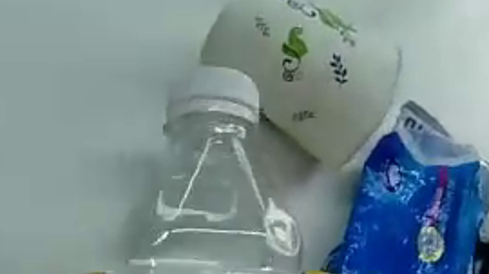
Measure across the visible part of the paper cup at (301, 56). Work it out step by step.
Physical size ≈ 8.1 cm
Edges: (234, 0), (379, 121)
Size in pixels = √((379 - 234)² + (121 - 0)²) = 189 px
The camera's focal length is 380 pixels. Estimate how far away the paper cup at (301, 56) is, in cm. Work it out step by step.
Depth = focal length × physical size / size in pixels = 380 × 8.1 / 189 = 16.3 cm
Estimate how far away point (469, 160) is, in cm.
16.0
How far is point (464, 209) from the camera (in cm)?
15.4
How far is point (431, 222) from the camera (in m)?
0.162
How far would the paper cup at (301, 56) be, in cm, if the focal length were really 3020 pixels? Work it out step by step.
Depth = focal length × physical size / size in pixels = 3020 × 8.1 / 189 = 129.4 cm
